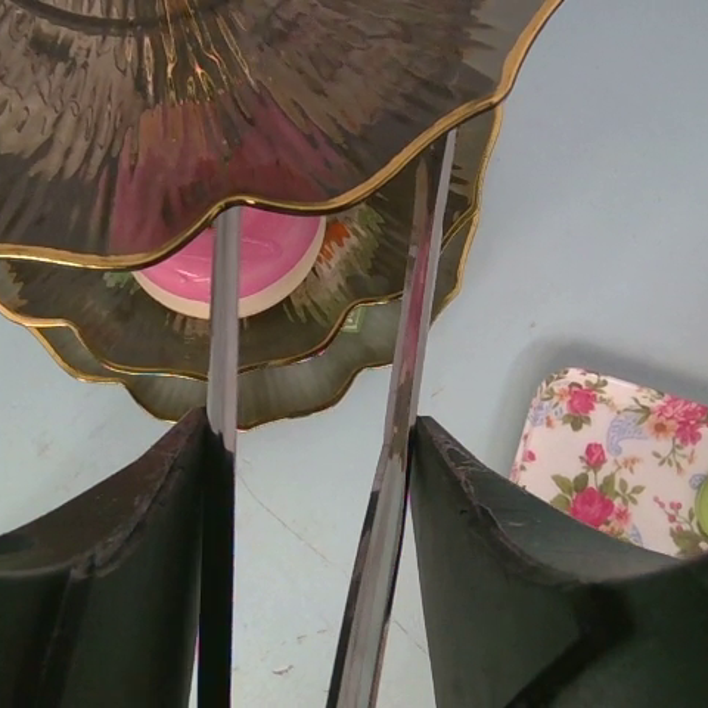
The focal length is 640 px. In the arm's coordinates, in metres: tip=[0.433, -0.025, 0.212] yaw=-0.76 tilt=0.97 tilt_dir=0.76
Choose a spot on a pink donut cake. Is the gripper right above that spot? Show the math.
Pink donut cake: at (282, 239)
Spot straight below the gripper: (299, 420)
Gap right in the picture ~ -0.008 m
Gap up in the picture ~ 0.059 m
Picture right, in the arm's axes = (cos(yaw), sin(yaw)) = (cos(-0.76), sin(-0.76)) = (0.725, -0.689)
Picture up, in the arm's axes = (-sin(yaw), cos(yaw)) = (0.689, 0.725)
Move = gap right * picture right + gap up * picture up = -0.008 * (0.725, -0.689) + 0.059 * (0.689, 0.725) = (0.035, 0.048) m
Target = tip + move = (0.433, -0.025) + (0.035, 0.048) = (0.468, 0.023) m
Distance to move = sqrt(0.035**2 + 0.048**2) = 0.059 m
Lined up (within 0.02 m)? 0.059 >= 0.02, so no
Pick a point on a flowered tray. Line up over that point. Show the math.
Flowered tray: at (624, 446)
Spot straight below the gripper: (299, 420)
Gap right in the picture ~ 0.183 m
Gap up in the picture ~ -0.017 m
Picture right, in the arm's axes = (cos(yaw), sin(yaw)) = (cos(-0.76), sin(-0.76)) = (0.725, -0.689)
Picture up, in the arm's axes = (-sin(yaw), cos(yaw)) = (0.689, 0.725)
Move = gap right * picture right + gap up * picture up = 0.183 * (0.725, -0.689) + (-0.017) * (0.689, 0.725) = (0.121, -0.138) m
Target = tip + move = (0.433, -0.025) + (0.121, -0.138) = (0.554, -0.163) m
Distance to move = sqrt(0.121**2 + (-0.138)**2) = 0.184 m
Already lined up (within 0.02 m)? 0.184 >= 0.02, so no
